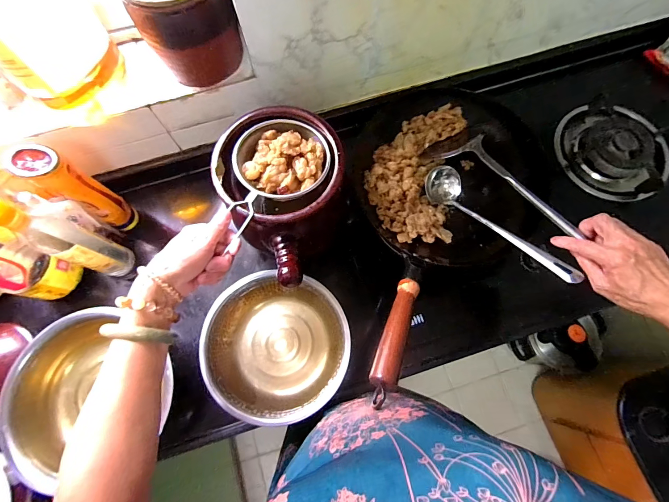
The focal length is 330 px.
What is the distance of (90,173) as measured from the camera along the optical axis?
61.1cm

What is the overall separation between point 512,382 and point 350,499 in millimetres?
1483

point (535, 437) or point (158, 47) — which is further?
point (535, 437)

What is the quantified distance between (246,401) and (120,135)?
0.519m

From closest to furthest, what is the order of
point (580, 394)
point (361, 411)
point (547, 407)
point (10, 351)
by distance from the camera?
point (361, 411) → point (10, 351) → point (580, 394) → point (547, 407)

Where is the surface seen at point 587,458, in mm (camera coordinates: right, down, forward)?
(842, 693, 1070)

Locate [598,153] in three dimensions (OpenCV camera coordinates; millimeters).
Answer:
(576, -212, 718)

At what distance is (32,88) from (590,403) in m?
1.739

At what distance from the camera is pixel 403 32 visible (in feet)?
1.942

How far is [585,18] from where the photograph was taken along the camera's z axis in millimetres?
721

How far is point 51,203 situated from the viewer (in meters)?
0.524

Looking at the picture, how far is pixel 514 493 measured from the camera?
20.6 cm

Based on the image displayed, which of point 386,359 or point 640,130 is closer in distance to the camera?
point 386,359

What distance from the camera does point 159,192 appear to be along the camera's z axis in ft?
2.460

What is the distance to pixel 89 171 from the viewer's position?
2.001 feet

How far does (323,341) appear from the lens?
1.911ft

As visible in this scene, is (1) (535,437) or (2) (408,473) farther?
(1) (535,437)

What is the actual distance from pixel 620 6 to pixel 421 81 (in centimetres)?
47.8

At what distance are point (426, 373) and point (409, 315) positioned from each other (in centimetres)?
110.2

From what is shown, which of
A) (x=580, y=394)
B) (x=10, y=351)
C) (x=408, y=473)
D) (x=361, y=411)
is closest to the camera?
(x=408, y=473)

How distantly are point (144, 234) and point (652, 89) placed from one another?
1.292 meters

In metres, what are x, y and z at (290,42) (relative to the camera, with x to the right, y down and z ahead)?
(-0.072, -0.336, 0.533)

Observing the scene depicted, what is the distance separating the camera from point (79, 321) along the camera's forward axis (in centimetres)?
56.2
